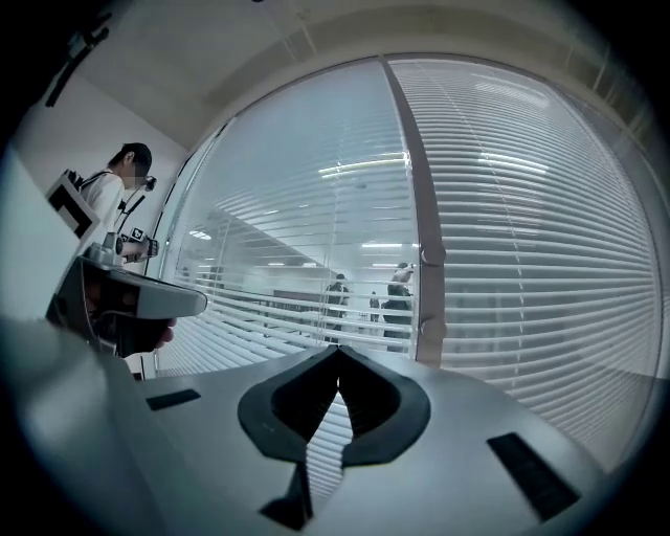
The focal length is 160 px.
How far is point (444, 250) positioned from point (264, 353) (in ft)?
1.18

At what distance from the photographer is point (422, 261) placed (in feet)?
0.68

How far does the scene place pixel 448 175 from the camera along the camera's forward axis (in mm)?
220

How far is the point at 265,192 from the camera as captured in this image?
373 mm

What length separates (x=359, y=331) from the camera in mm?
228

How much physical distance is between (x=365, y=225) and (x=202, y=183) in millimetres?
788

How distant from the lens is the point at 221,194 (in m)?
0.46

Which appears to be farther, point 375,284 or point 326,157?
point 326,157

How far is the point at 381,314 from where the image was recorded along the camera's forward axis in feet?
0.73

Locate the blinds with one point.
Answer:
(523, 230)

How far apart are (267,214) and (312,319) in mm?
267

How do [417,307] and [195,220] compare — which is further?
[195,220]

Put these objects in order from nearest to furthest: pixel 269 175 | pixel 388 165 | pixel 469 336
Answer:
pixel 469 336, pixel 388 165, pixel 269 175

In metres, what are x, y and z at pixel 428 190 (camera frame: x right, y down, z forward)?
(0.150, -0.124, 0.220)

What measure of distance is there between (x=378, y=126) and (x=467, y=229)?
1.048 ft

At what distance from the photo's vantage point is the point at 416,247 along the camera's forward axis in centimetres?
22.2

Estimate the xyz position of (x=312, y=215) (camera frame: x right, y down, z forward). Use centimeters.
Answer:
(-4.8, -10.4, 30.8)

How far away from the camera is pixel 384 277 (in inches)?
9.30
